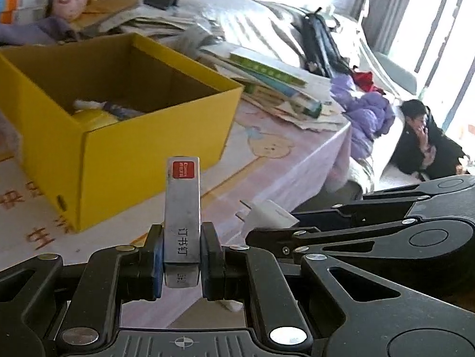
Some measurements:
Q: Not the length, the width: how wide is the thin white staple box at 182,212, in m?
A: 0.014 m wide.
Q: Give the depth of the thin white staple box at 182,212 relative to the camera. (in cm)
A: The depth is 13.6 cm.
